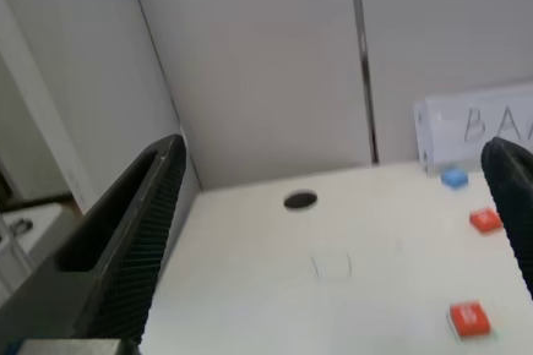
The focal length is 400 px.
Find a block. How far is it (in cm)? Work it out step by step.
Position in the image: (467, 312)
Edge pixels: (452, 322), (487, 317)
Size in pixels = √((487 - 452)² + (322 - 317)²) = 35 px
Physical size ≈ 3.5 cm
Distance = focal length × physical size / size in pixels = 400 × 3.5 / 35 = 40.0 cm
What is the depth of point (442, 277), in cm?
47.1
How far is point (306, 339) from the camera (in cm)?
42.7
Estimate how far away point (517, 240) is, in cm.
10.3
